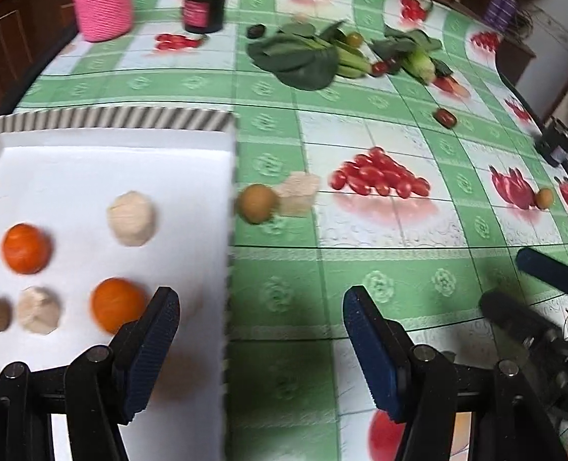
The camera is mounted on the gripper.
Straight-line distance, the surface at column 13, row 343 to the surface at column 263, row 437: 15.5 cm.
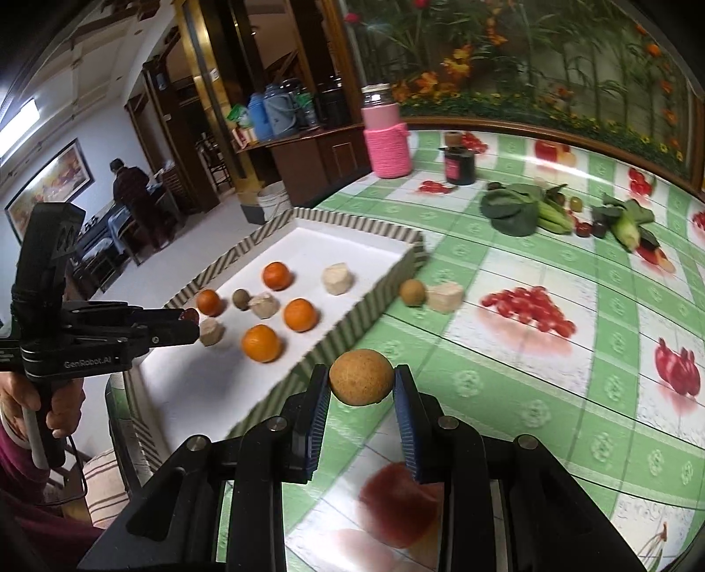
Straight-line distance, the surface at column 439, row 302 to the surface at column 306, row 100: 162.4 cm.
